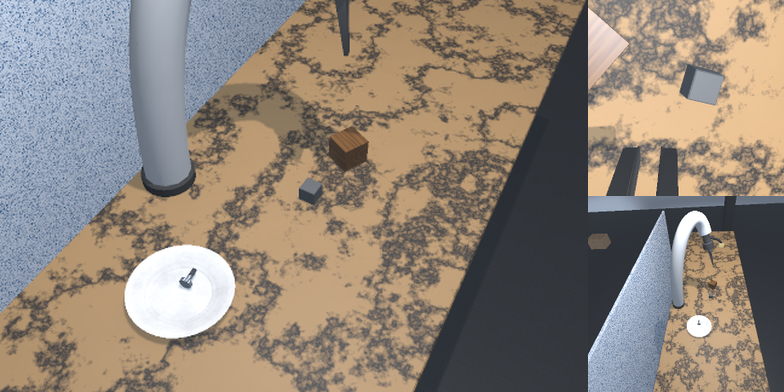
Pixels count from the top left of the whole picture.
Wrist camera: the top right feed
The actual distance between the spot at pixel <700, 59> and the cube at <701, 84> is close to three centimetres.
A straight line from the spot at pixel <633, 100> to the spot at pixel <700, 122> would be seven centimetres long.
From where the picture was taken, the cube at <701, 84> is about thirty-three centimetres away.
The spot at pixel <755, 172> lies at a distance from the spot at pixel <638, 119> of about fourteen centimetres.
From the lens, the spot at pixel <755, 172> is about forty-one centimetres away.
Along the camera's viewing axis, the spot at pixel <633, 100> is thirty-five centimetres out.
